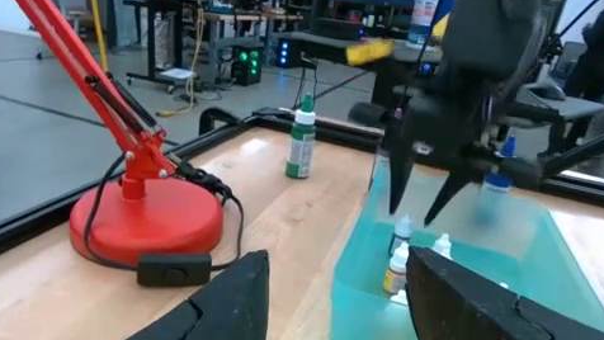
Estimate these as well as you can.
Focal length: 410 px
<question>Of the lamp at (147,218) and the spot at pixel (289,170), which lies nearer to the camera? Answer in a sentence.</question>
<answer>The lamp at (147,218) is closer to the camera.</answer>
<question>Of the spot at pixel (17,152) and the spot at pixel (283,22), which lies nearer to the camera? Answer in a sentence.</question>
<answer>The spot at pixel (17,152) is closer to the camera.</answer>
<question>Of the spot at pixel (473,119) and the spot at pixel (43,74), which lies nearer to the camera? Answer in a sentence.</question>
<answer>The spot at pixel (473,119) is closer to the camera.</answer>
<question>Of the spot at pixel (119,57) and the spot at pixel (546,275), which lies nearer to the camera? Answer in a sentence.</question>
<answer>The spot at pixel (546,275) is closer to the camera.</answer>
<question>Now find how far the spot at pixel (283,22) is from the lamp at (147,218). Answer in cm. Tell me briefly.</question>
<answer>Roughly 446 cm in a straight line.</answer>
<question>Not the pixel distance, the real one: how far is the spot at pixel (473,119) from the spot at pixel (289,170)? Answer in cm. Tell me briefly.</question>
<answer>32 cm or so.</answer>
